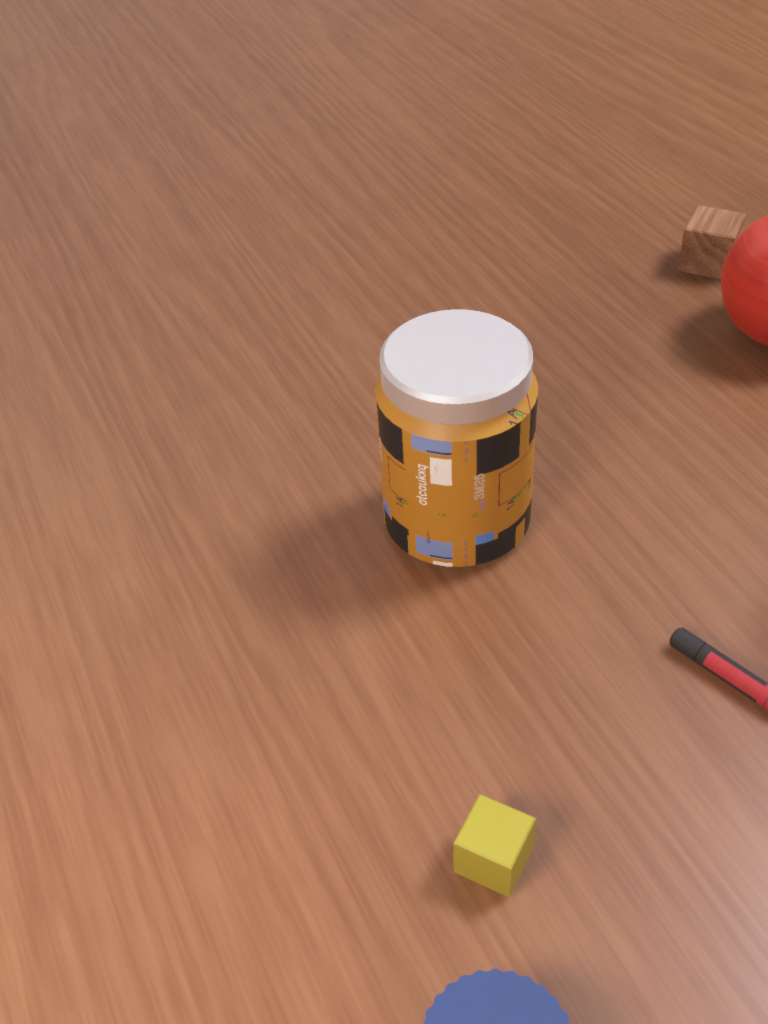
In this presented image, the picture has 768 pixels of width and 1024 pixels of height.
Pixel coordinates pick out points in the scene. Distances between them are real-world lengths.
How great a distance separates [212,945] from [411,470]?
0.685ft

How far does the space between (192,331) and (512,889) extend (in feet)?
1.311

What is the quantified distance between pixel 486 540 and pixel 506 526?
0.037 feet

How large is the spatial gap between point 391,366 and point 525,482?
8.5 cm

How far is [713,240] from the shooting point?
0.679 m

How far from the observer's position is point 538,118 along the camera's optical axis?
0.859 metres

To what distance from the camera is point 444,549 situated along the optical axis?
0.522 metres

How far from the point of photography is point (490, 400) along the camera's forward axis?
466 mm

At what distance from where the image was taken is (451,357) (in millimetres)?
483

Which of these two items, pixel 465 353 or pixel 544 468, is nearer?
pixel 465 353

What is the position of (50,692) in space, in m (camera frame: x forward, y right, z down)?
(0.497, -0.147, 0.079)

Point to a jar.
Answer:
(456, 436)

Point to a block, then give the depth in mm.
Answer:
(494, 845), 409 mm

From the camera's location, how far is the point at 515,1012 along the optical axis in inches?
14.12

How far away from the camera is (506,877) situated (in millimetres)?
409

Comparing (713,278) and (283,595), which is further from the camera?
(713,278)

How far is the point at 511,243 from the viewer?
736 millimetres

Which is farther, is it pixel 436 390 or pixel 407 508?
pixel 407 508

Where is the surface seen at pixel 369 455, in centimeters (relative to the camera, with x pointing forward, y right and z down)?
(59.7, -0.8, -3.0)
